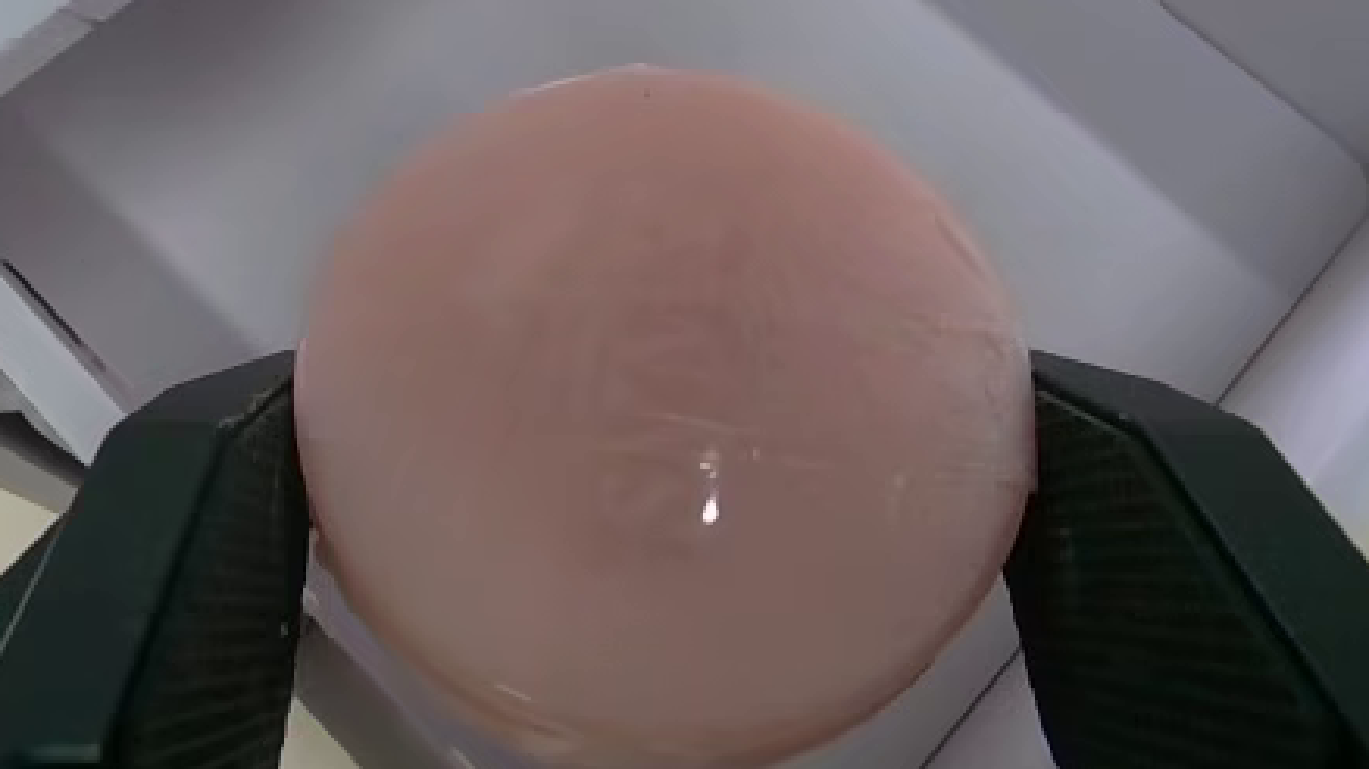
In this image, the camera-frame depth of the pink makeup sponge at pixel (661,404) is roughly 9 cm.
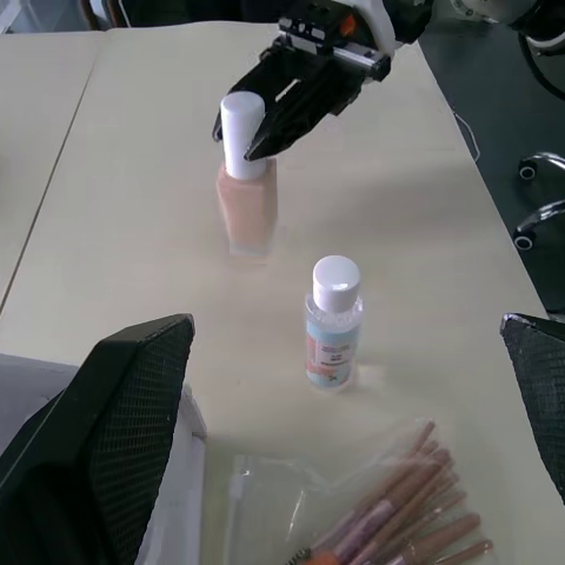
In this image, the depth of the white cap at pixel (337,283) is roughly 22 cm.
